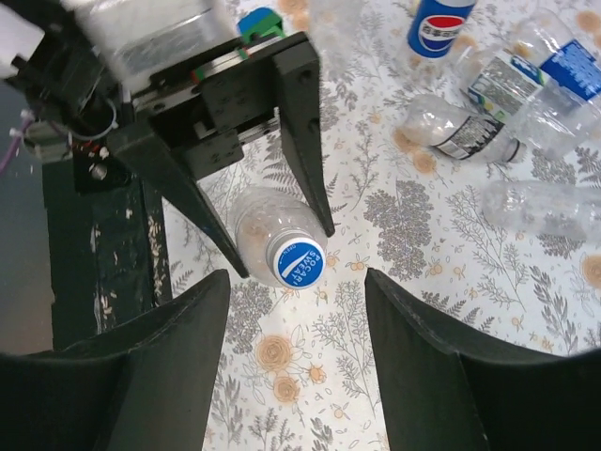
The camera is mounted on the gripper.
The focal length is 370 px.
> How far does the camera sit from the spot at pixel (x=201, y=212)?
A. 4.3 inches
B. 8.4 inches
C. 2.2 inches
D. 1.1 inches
B.
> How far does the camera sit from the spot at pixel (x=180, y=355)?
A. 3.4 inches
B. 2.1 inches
A.
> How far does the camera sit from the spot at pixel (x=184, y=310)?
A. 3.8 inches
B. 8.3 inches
A.
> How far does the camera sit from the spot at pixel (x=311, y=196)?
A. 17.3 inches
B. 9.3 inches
B.
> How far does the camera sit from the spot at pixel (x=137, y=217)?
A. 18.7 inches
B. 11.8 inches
A.
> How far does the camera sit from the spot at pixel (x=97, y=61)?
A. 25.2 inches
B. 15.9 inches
B.
